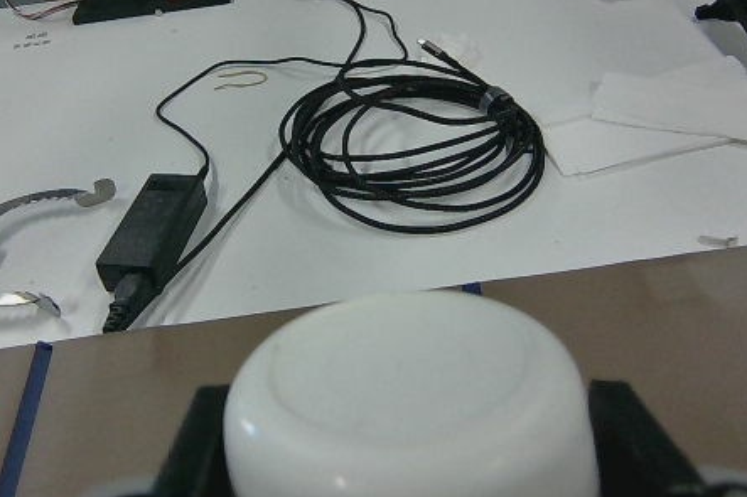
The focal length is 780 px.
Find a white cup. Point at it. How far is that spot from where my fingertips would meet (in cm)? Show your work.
Where the fingertips would meet: at (410, 416), depth: about 16.0 cm
White cup: at (407, 413), depth: about 11.3 cm
Forward = object depth - fingertip depth = 11.3 - 16.0 = -4.7 cm
Right of the fingertips: about -0.4 cm
Down from the fingertips: about -1.7 cm
Straight-line distance = sqrt(forward^2 + right^2 + down^2) = sqrt((-4.7)^2 + (-0.4)^2 + (-1.7)^2) = 5.0 cm
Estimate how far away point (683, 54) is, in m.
0.751
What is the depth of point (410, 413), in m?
0.113
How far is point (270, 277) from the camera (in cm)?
56.9
